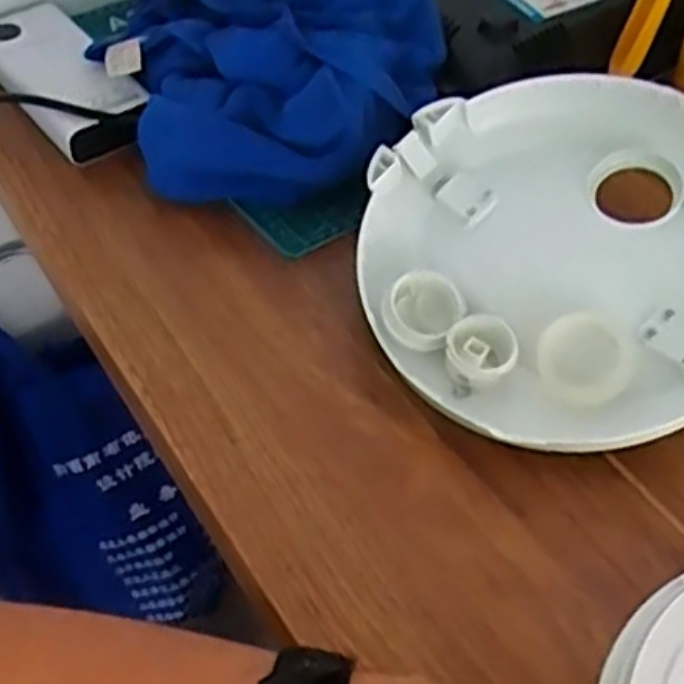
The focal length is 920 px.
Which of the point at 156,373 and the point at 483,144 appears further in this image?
the point at 483,144

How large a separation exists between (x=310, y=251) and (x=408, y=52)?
14.3cm

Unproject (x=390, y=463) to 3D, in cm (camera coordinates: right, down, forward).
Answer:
(2.3, 5.8, 43.5)

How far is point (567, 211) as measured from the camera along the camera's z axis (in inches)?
19.50

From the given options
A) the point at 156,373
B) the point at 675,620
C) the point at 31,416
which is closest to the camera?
the point at 675,620

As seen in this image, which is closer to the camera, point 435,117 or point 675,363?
point 675,363

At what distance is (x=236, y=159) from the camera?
0.54 metres

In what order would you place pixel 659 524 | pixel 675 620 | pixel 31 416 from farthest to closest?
pixel 31 416, pixel 659 524, pixel 675 620

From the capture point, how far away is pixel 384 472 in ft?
1.42

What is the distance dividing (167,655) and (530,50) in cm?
44.0

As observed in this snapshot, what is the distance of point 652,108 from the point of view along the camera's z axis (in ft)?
1.61

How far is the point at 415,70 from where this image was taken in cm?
56.2

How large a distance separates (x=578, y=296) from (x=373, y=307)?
0.355 ft

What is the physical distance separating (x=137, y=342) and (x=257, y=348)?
63 mm

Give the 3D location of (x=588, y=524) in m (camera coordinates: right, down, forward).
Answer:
(0.111, 0.083, 0.422)

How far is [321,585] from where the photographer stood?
0.40m

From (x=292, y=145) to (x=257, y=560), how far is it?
0.797 feet

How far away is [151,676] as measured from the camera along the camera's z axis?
0.29 metres

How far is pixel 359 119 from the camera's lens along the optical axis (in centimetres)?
52.0

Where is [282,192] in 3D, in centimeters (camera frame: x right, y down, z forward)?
(-3.5, -8.8, 53.9)

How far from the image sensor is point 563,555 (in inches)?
16.18

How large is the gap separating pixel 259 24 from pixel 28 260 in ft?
1.23

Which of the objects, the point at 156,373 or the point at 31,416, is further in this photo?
the point at 31,416
